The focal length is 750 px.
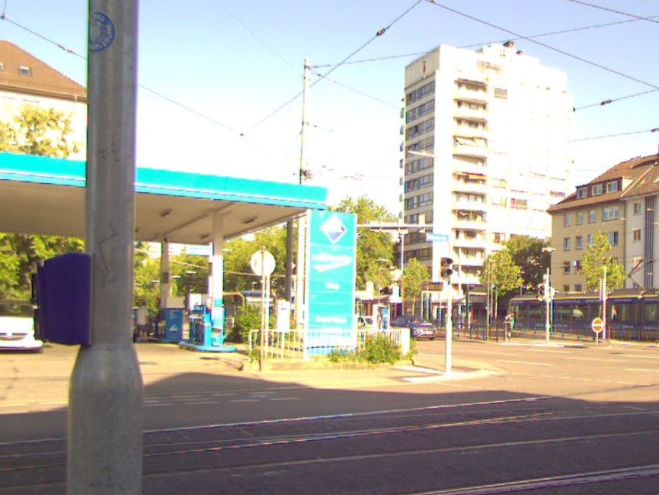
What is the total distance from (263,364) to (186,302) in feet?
35.3

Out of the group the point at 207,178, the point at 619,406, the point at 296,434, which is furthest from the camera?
the point at 207,178

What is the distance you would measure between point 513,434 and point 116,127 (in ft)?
23.3

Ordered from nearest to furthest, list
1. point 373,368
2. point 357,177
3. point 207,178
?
point 373,368
point 207,178
point 357,177

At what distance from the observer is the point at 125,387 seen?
1449 cm

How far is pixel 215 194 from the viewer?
2370cm

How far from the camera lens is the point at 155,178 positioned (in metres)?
22.7

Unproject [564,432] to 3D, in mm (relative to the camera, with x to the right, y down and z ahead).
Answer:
(2665, 2015, 8128)

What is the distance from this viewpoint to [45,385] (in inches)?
572

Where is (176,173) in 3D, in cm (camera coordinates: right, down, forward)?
(-436, -203, 2296)

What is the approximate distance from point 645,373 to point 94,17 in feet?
56.0

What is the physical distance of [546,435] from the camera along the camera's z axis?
7.86m

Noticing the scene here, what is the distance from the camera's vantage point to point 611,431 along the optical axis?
8122 mm

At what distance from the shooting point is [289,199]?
24.3 m

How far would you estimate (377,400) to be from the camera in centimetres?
1121

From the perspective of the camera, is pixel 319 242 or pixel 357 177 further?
pixel 357 177

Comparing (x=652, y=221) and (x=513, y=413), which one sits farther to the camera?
(x=652, y=221)

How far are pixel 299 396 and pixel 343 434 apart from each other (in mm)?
4303

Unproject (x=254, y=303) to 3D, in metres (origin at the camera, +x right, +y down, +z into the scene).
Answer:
(-3.47, 2.57, 35.99)

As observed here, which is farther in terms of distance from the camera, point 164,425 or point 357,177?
point 357,177

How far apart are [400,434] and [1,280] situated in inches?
1936

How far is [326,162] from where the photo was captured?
102ft

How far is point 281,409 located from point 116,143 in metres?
8.65
